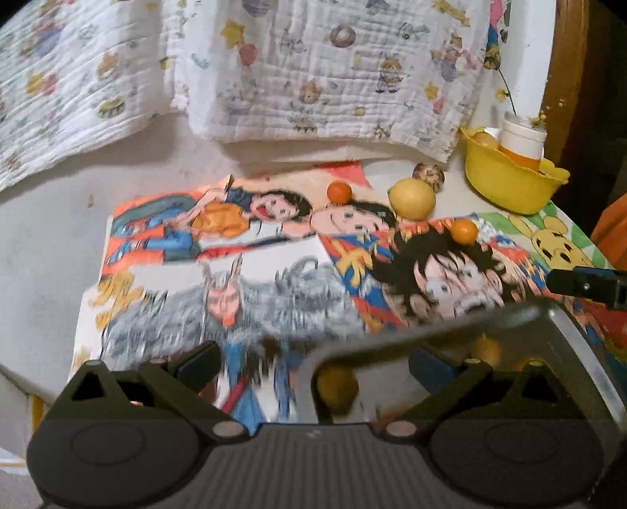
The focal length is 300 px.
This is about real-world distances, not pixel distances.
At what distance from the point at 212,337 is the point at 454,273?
0.250 meters

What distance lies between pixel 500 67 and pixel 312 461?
0.660 m

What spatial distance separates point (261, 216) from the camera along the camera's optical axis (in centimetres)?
35.8

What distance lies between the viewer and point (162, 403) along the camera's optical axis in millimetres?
68

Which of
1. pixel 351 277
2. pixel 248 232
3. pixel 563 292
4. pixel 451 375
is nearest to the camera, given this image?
pixel 451 375

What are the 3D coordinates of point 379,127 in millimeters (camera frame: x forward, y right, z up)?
(400, 97, 189)

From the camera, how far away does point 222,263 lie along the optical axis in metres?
0.287

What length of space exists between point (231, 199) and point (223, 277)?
0.144m

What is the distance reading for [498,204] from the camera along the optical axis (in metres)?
0.444

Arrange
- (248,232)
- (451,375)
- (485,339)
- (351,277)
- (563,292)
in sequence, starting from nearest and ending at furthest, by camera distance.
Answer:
(451,375)
(563,292)
(485,339)
(351,277)
(248,232)

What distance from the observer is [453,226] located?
334 millimetres

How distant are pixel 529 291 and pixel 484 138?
10.91 inches

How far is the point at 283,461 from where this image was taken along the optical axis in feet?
0.146

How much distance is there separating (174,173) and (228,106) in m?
0.141

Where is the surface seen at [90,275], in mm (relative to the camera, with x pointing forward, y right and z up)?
(386, -371, -29)

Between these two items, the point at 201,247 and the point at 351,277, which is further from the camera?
the point at 201,247

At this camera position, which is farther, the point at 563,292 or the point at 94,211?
the point at 94,211

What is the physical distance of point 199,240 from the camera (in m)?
0.312

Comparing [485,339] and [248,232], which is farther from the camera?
[248,232]

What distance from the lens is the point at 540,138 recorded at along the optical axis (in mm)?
343

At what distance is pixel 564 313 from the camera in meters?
0.234

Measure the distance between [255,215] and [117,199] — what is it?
0.208 meters

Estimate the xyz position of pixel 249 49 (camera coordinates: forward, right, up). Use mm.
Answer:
(253, -68, 220)
